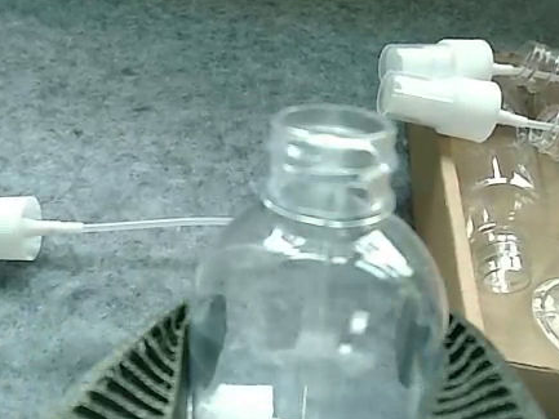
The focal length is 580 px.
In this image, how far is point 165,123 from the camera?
27.2 cm

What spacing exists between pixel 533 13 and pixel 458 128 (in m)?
0.216

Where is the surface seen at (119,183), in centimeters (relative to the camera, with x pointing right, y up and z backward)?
(-6.7, 1.1, -24.5)

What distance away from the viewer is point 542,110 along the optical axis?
0.793ft

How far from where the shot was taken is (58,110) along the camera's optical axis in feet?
0.878

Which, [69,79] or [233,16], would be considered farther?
[233,16]

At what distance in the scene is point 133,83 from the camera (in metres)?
0.286

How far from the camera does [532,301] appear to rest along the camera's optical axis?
0.762 feet

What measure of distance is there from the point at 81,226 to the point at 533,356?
17.8 centimetres

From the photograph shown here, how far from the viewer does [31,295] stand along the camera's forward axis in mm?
209

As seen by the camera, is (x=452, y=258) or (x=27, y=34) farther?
(x=27, y=34)

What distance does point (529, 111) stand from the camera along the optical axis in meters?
0.246

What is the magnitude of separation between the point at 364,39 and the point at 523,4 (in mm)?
129

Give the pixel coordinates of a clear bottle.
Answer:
(316,273)

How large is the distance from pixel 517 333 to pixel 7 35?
0.276m

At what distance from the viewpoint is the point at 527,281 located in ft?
0.698

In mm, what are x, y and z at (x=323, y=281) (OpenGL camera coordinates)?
(7, -12, -99)

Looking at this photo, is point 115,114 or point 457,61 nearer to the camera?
point 457,61
